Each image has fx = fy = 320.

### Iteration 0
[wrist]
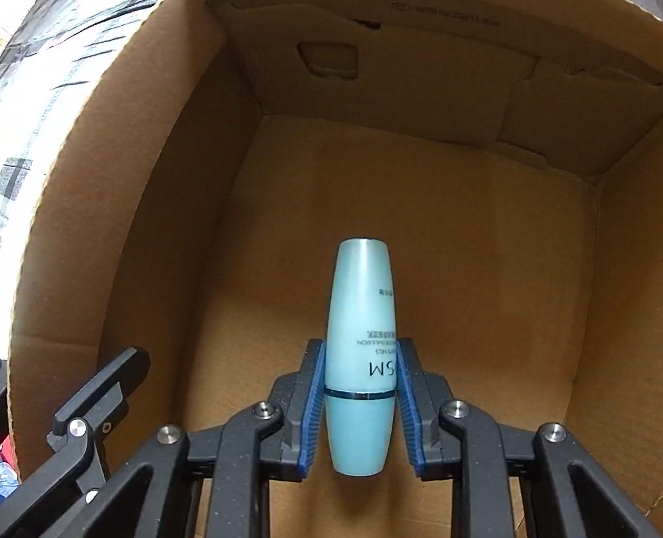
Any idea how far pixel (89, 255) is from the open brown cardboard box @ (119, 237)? Straight line: 1.4cm.
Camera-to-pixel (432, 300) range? I'd say 14.6cm.
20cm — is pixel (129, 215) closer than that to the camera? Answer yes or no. yes

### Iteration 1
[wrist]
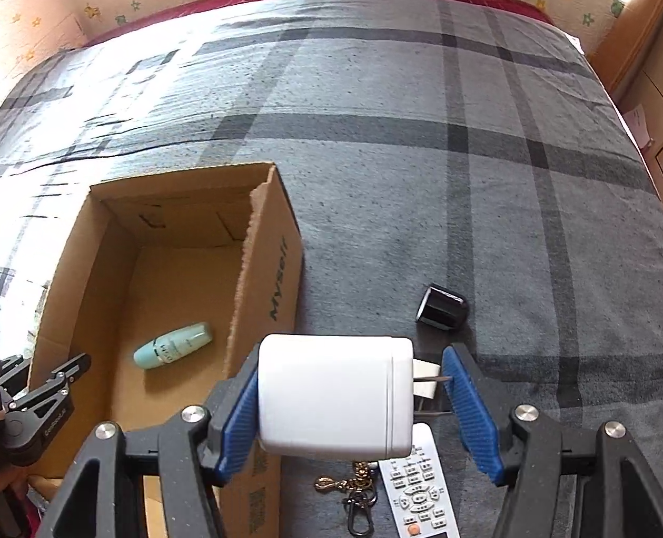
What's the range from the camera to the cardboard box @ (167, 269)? About 32.9cm.
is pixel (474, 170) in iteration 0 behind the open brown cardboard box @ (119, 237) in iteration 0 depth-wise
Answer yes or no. yes

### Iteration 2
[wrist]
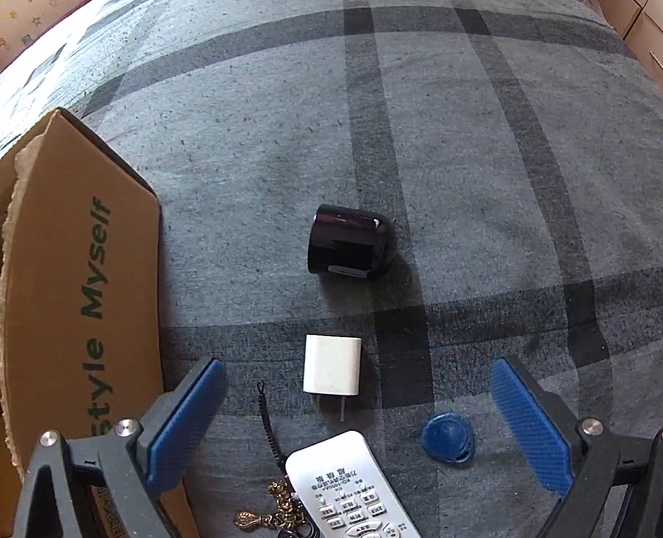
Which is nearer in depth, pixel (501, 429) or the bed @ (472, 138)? Looks like pixel (501, 429).
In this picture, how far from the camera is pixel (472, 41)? Around 22.2cm.

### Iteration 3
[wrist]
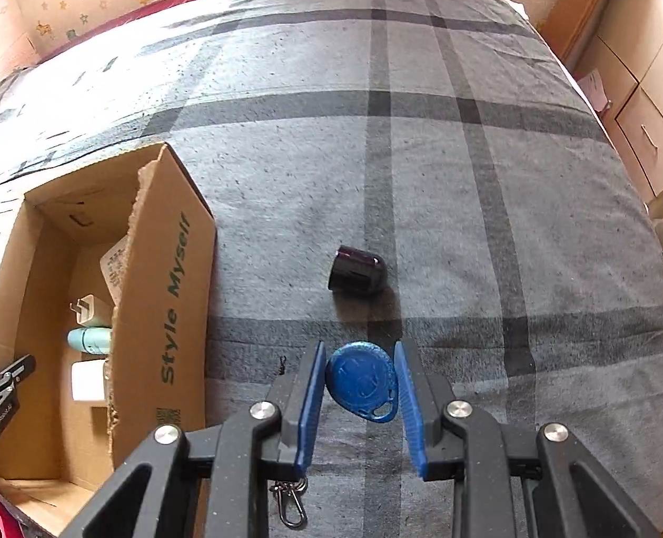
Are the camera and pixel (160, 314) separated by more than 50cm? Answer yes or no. no
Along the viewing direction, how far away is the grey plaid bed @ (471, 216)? It's about 28.8cm away.
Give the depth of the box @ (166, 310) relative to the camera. 20.0cm or so.
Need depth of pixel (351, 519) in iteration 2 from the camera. That's 13.1cm.
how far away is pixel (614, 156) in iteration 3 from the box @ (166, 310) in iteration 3 I'd say 54.6cm.
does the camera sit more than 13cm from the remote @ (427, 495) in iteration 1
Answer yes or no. yes
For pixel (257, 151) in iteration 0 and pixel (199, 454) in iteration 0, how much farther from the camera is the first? Depth difference is 11.0cm.
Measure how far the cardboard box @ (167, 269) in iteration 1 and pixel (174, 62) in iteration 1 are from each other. Estimated: 53.0cm.
